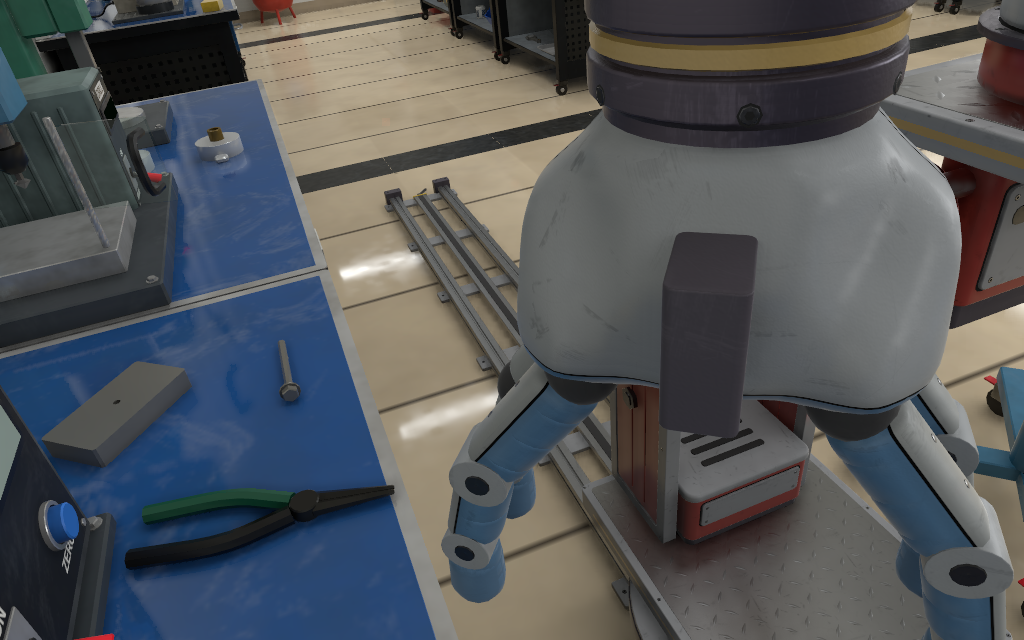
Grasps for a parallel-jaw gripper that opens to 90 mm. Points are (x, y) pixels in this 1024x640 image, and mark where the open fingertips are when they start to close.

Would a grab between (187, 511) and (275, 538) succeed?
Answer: No

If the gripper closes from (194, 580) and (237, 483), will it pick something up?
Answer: Yes

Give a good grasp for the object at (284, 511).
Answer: [[234, 568], [266, 485]]

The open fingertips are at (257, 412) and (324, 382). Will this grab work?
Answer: Yes

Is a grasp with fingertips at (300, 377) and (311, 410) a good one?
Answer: No

